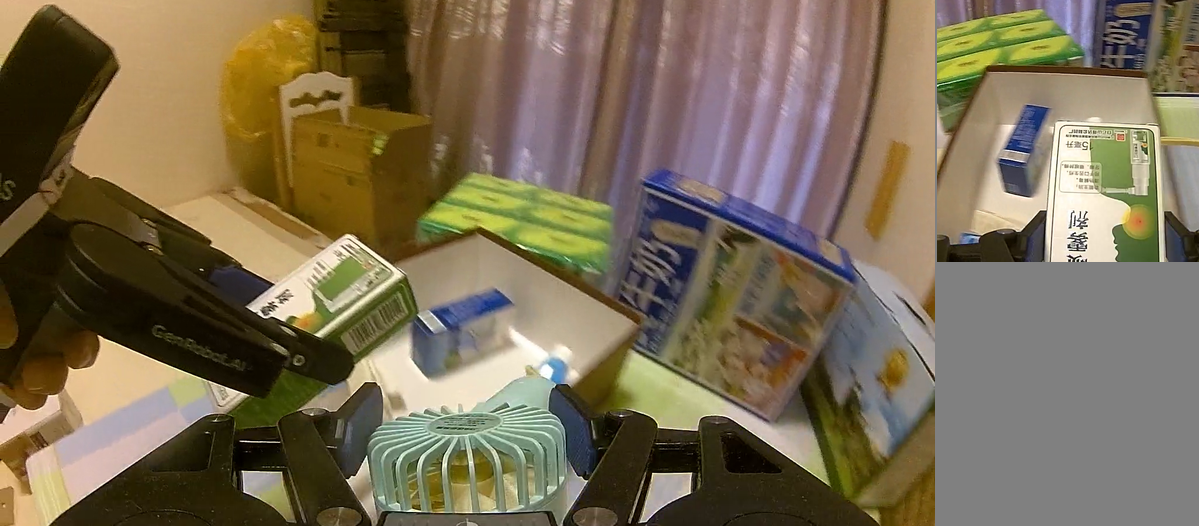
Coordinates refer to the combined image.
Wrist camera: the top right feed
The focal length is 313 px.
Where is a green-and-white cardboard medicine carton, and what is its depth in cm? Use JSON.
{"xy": [1106, 211], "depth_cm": 14.2}
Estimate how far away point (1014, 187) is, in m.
0.41
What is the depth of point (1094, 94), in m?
0.48
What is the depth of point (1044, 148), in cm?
45.8
